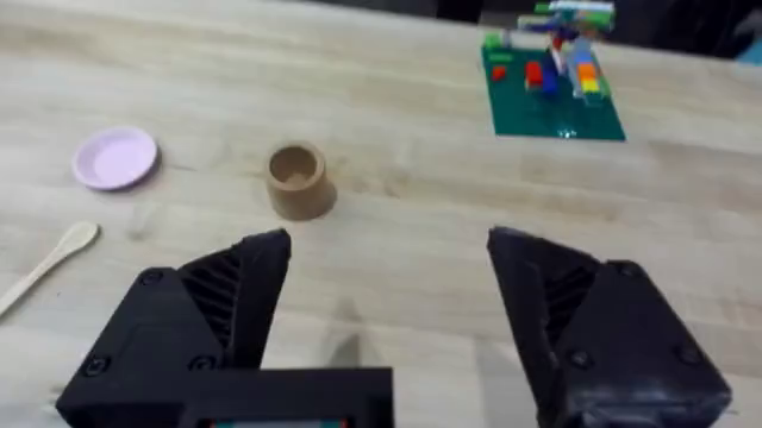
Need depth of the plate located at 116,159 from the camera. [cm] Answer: 45.1 cm
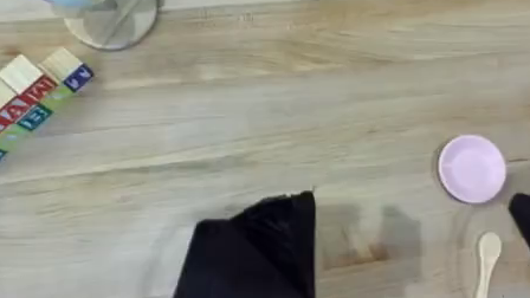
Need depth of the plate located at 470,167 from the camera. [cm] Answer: 40.0 cm
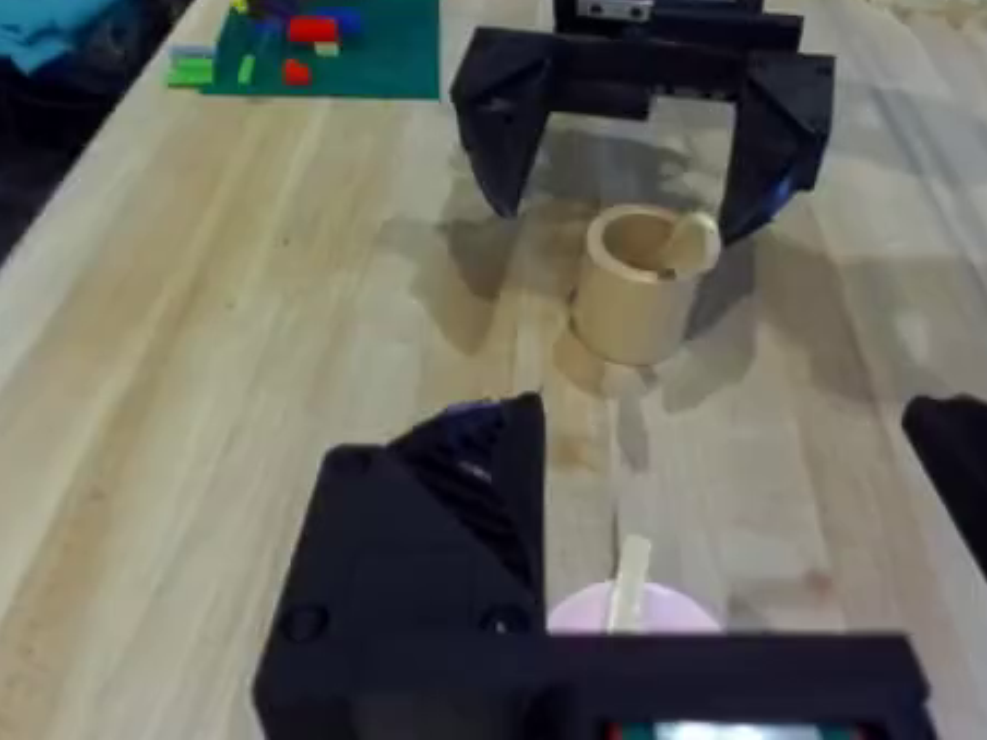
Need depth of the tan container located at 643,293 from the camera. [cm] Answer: 36.7 cm
